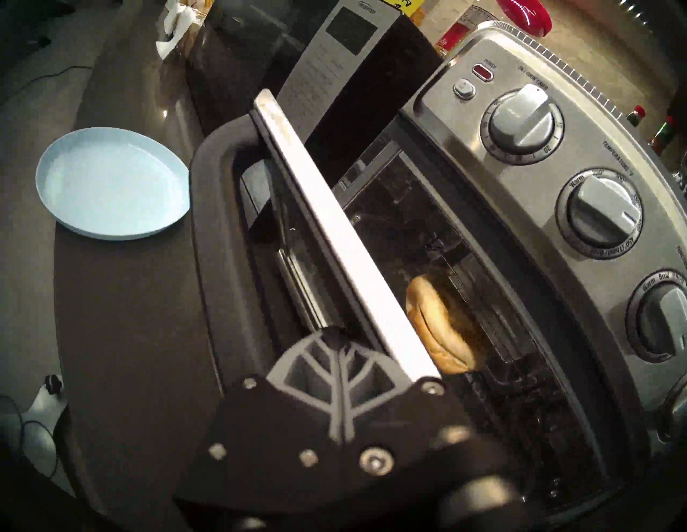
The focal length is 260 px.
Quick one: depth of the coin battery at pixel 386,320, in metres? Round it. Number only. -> Not in view
